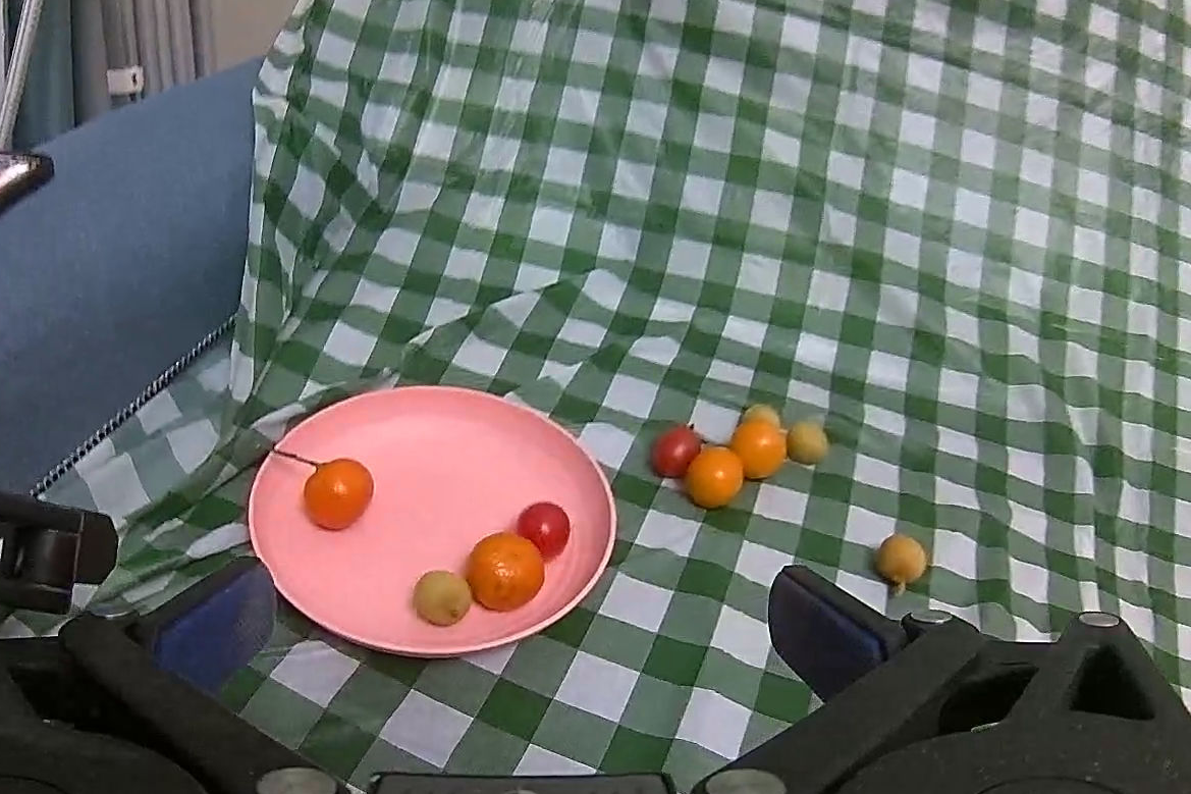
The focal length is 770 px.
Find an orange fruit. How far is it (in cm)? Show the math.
Position in the image: (505, 563)
Edge pixels: (470, 588), (539, 553)
Apparent size = √((539 - 470)² + (588 - 553)²) = 77 px
Real size ≈ 3.8 cm
Distance = focal length × real size / apparent size = 770 × 3.8 / 77 = 38.0 cm
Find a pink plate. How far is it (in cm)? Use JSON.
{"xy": [454, 458], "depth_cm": 46.2}
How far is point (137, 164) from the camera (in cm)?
44.6
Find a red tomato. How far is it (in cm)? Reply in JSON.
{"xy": [544, 526], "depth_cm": 39.4}
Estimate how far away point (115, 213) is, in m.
0.412
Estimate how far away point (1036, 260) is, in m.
0.553
